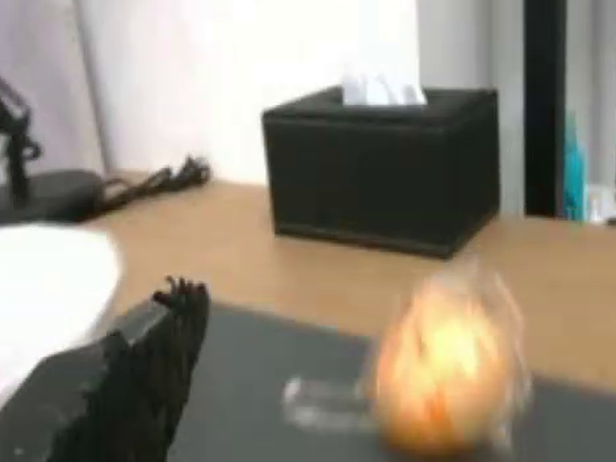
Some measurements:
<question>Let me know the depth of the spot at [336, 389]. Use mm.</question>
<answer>409</answer>
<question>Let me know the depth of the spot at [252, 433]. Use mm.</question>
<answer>385</answer>
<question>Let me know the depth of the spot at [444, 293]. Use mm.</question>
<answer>339</answer>
